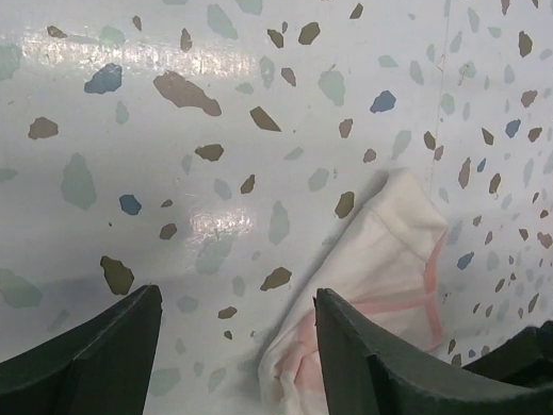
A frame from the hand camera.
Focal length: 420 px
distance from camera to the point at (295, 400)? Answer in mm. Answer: It's 205 millimeters away.
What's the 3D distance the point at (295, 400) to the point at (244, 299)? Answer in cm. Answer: ~5.7 centimeters
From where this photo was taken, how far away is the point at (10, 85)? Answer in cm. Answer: I'd estimate 14.0 centimeters.
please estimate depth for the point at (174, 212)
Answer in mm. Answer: Close to 181 millimeters.
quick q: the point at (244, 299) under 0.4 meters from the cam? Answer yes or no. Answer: yes
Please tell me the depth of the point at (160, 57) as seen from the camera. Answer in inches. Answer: Around 6.6 inches.
